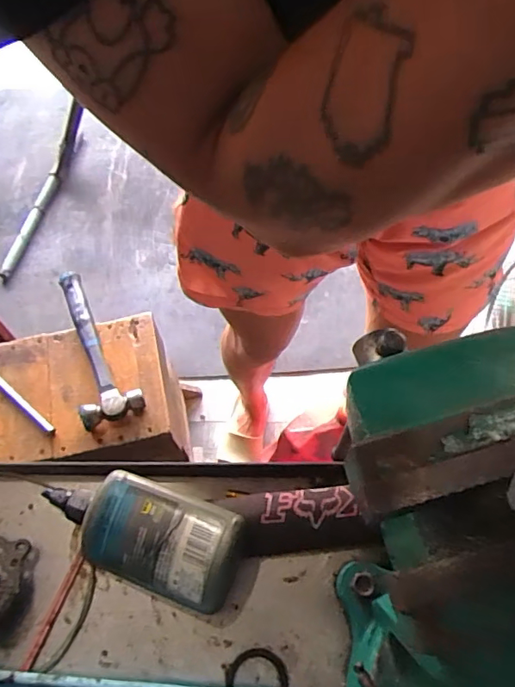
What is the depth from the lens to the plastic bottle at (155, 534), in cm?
34.1
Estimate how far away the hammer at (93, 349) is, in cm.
95.0
